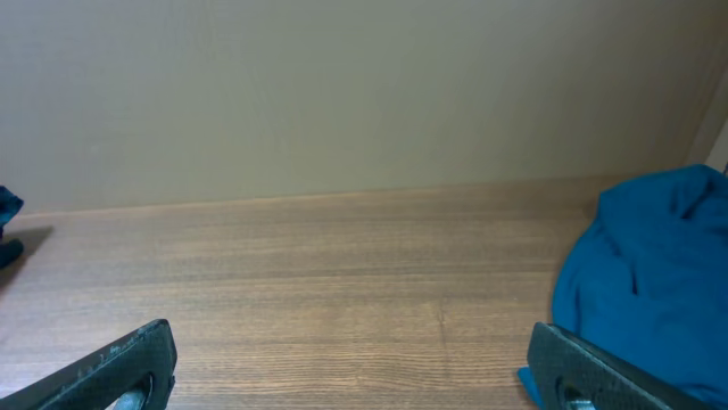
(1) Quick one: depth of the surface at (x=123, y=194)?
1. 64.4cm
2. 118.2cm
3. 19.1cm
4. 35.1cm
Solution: 1.
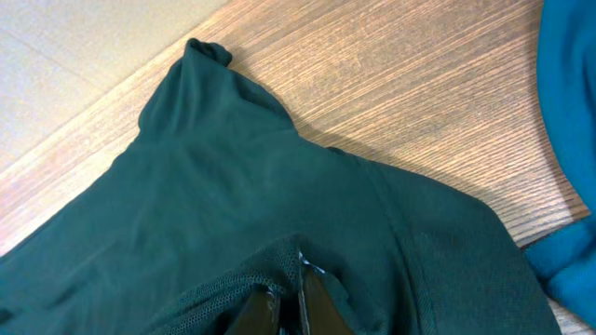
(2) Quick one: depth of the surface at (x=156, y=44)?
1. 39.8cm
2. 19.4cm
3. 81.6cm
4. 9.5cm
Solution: 1.
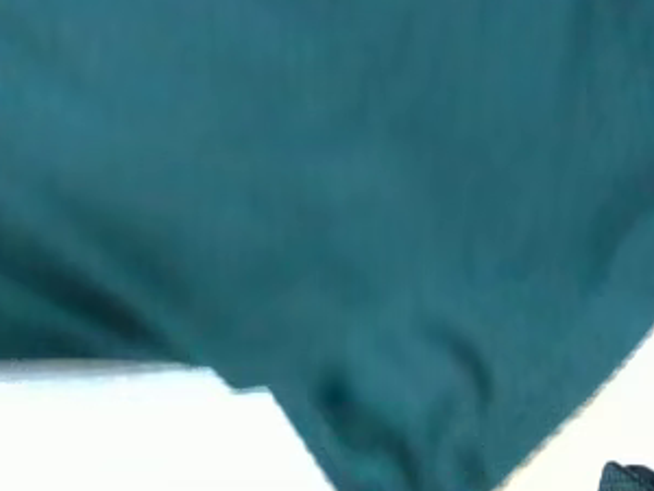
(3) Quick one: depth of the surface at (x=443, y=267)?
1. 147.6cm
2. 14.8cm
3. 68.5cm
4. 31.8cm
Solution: 4.
